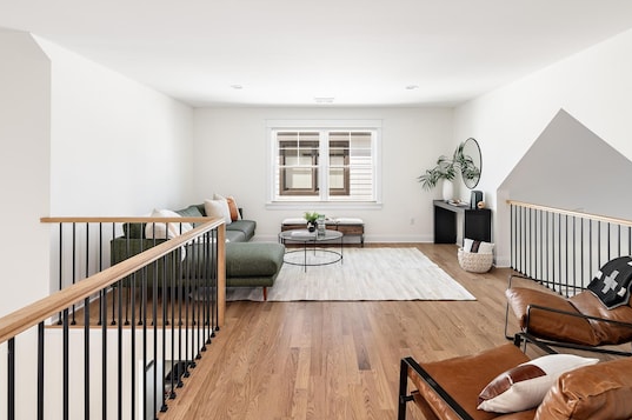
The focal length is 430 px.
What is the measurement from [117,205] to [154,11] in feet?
8.31

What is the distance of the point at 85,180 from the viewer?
4310 millimetres

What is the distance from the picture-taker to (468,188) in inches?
268

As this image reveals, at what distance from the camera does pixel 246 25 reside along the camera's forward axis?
3389mm

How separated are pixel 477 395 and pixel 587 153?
407 centimetres

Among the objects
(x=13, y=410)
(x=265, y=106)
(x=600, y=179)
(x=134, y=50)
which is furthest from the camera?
(x=265, y=106)

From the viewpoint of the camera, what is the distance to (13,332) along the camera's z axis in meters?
1.01

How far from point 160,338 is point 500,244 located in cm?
442

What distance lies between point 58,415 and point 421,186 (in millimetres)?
6231

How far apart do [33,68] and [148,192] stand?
2250mm

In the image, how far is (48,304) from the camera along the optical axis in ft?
3.85

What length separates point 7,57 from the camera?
3.78m

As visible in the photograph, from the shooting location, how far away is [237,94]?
248 inches

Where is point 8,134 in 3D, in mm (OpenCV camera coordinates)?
(-2690, -658, 3806)

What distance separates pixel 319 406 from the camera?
88.8 inches

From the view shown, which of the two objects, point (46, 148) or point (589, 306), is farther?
point (46, 148)

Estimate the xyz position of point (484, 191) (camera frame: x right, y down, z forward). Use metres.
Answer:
(2.45, -0.27, 6.14)

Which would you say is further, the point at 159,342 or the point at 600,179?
the point at 600,179

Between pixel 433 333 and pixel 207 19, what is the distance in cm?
298

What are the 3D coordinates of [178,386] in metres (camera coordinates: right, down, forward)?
(-0.80, 1.02, 2.46)

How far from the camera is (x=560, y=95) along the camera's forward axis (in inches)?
168

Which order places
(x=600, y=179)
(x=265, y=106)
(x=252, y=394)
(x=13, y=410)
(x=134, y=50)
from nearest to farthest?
(x=13, y=410) → (x=252, y=394) → (x=134, y=50) → (x=600, y=179) → (x=265, y=106)

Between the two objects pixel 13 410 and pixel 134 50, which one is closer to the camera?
pixel 13 410
